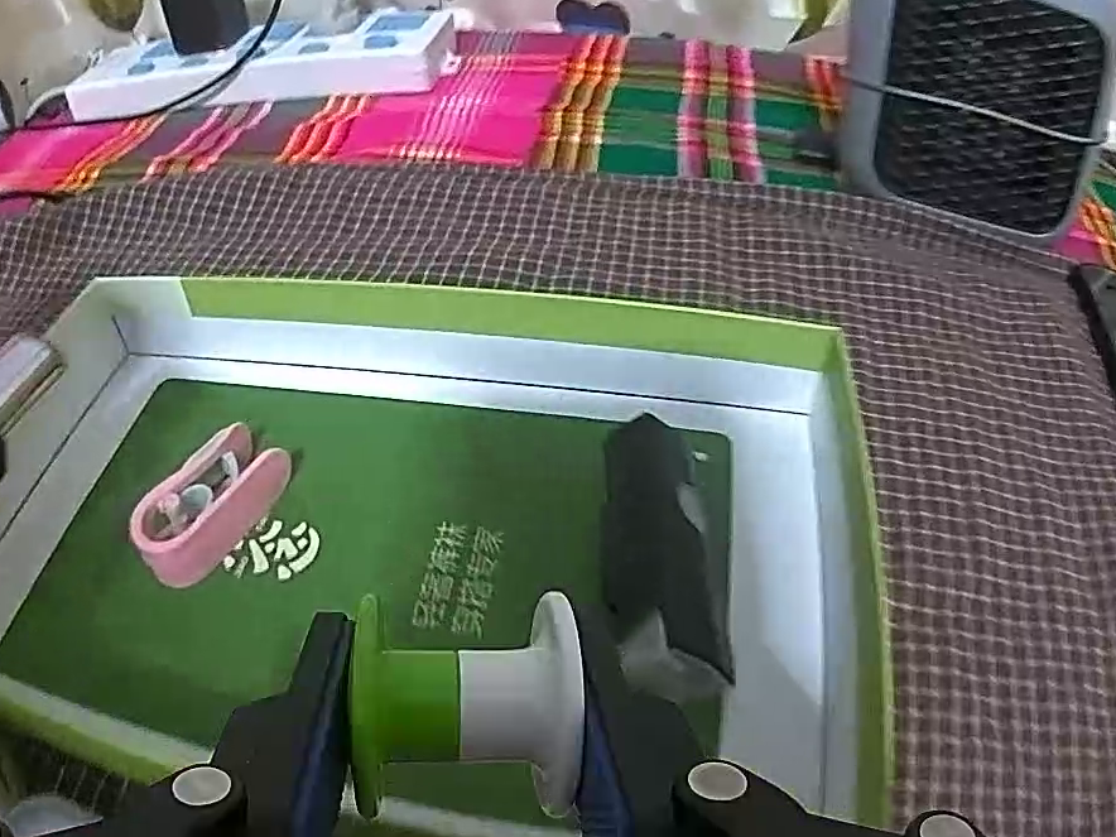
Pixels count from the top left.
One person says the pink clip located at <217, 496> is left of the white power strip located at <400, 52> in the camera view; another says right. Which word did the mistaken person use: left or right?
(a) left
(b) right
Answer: (b) right
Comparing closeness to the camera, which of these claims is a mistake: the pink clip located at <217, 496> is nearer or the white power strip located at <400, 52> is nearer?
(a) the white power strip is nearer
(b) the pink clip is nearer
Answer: (a) the white power strip is nearer
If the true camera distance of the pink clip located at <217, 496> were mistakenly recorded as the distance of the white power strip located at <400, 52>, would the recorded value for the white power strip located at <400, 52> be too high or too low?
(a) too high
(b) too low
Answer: (b) too low
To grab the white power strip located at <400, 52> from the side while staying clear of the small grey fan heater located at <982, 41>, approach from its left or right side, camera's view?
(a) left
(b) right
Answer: (a) left
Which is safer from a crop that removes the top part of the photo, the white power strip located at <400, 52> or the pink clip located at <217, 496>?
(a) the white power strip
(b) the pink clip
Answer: (b) the pink clip
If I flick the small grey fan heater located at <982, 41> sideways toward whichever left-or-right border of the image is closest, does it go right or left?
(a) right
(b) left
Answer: (a) right
